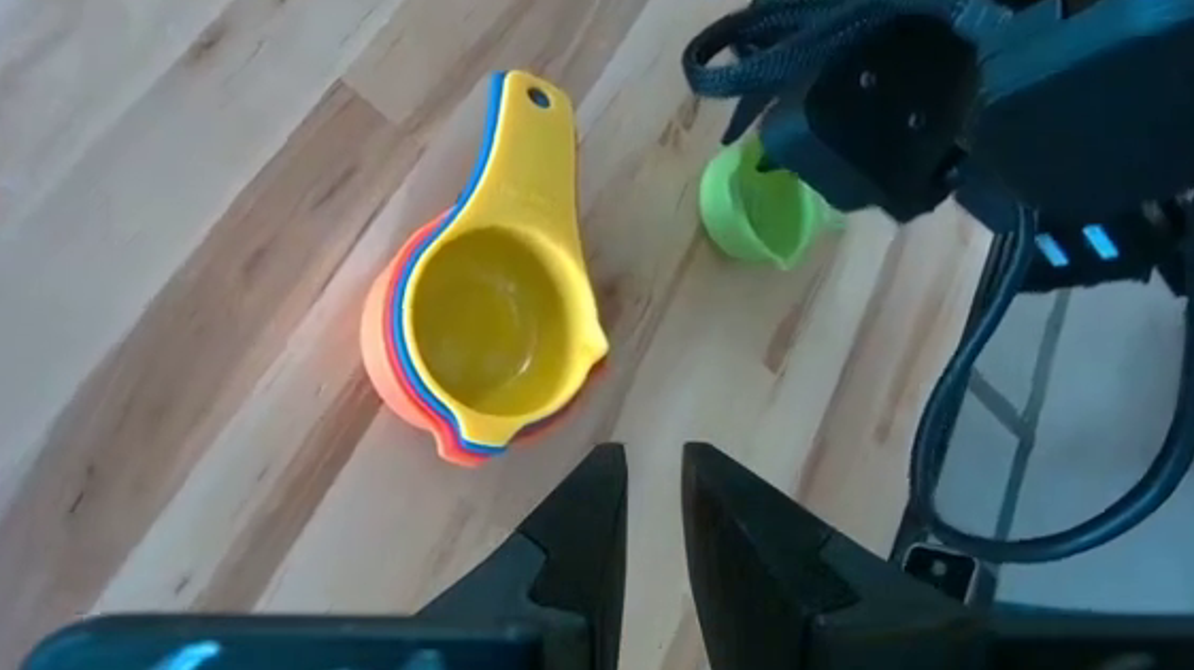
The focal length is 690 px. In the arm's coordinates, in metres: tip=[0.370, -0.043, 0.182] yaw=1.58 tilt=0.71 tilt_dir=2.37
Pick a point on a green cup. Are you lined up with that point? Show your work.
Green cup: at (767, 213)
Where the gripper would land if lowered vertically: (373, 462)
Offset right in the image ≈ 0.195 m
Offset up in the image ≈ 0.131 m
Image right, in the arm's axes = (cos(yaw), sin(yaw)) = (cos(1.58), sin(1.58)) = (-0.009, 1.000)
Image up, in the arm's axes = (-sin(yaw), cos(yaw)) = (-1.000, -0.009)
Move = offset right * image right + offset up * image up = 0.195 * (-0.009, 1.000) + 0.131 * (-1.000, -0.009) = (-0.133, 0.194) m
New position = tip + move = (0.370, -0.043) + (-0.133, 0.194) = (0.237, 0.151) m
Distance to move = sqrt((-0.133)^2 + 0.194^2) = 0.235 m
Lined up (within 0.02 m)? 0.235 >= 0.02, so no
